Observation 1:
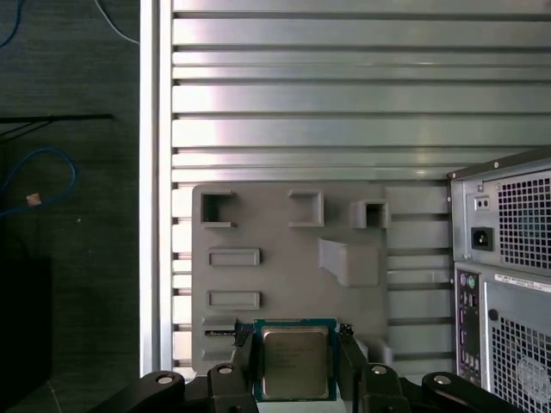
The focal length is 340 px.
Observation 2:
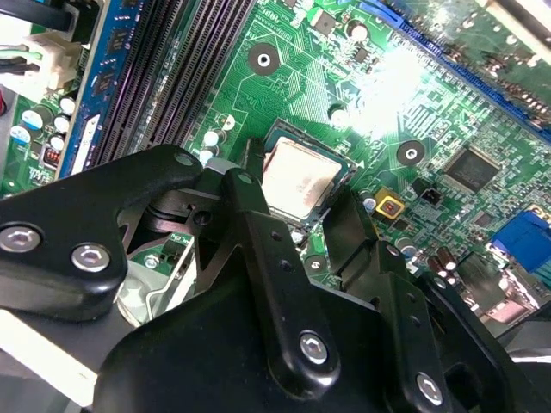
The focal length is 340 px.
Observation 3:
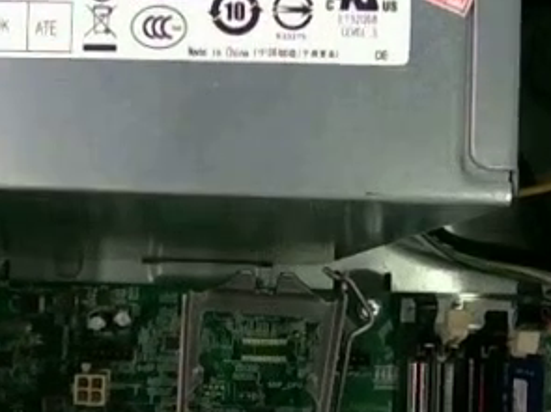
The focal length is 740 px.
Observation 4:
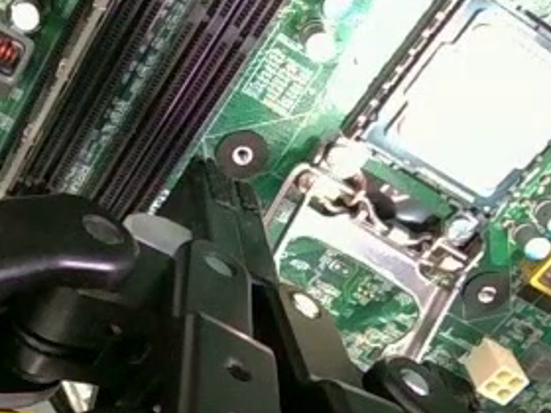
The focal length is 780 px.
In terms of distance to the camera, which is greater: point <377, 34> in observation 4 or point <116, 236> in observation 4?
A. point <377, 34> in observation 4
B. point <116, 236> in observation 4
A
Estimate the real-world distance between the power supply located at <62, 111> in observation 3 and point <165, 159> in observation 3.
1.6 centimeters
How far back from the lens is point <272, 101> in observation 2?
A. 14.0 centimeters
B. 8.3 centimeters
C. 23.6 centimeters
A
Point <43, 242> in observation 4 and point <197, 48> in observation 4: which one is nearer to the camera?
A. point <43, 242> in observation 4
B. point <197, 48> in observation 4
A
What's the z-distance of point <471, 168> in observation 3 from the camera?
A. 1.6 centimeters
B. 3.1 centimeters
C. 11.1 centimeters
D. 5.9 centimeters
C
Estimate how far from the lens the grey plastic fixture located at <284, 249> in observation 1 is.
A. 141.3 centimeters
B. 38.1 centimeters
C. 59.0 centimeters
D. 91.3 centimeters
B
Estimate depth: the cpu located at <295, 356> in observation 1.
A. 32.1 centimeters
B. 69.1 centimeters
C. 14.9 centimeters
C
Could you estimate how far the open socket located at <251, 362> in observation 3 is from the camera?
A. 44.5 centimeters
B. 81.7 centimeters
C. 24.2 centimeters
C
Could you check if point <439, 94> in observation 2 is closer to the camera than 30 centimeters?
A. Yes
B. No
A
